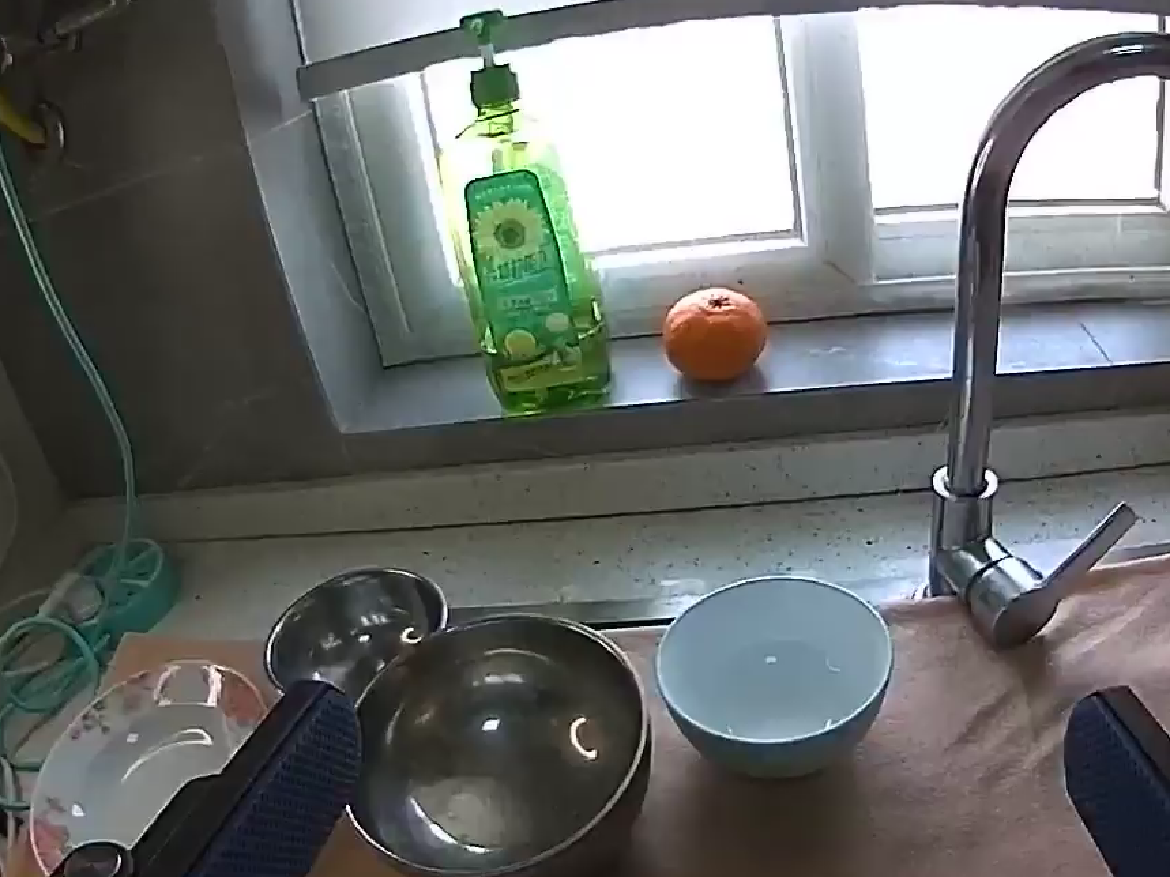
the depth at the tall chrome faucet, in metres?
0.416
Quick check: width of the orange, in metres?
0.075
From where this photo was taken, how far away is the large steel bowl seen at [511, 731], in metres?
0.383
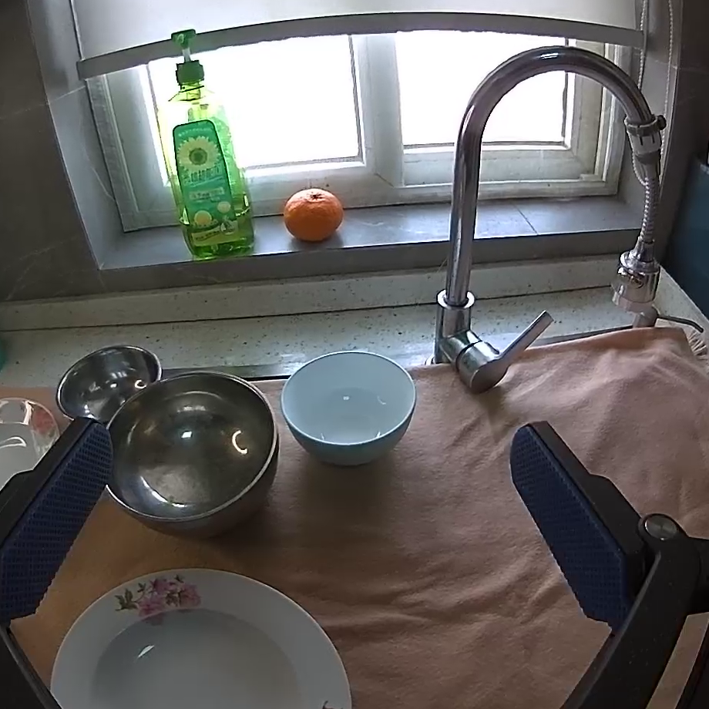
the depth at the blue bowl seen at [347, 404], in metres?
0.410
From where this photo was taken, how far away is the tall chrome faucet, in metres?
0.418
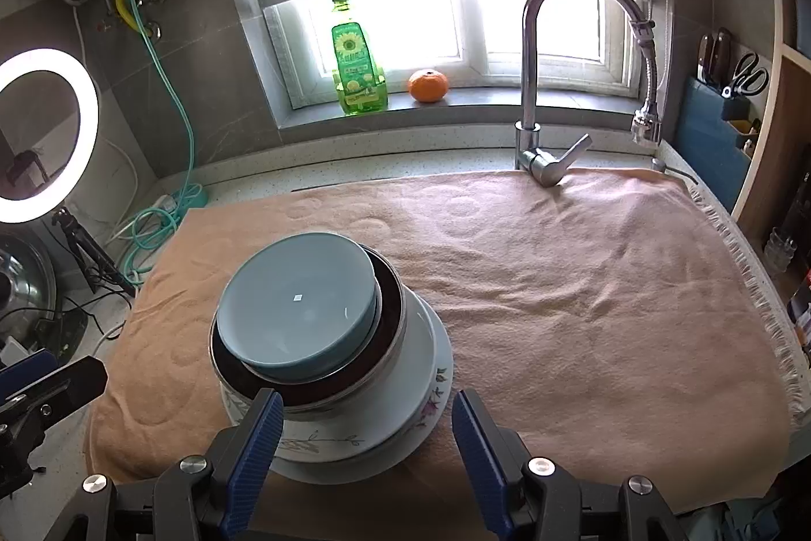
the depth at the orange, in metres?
0.549
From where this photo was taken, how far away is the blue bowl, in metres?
0.236
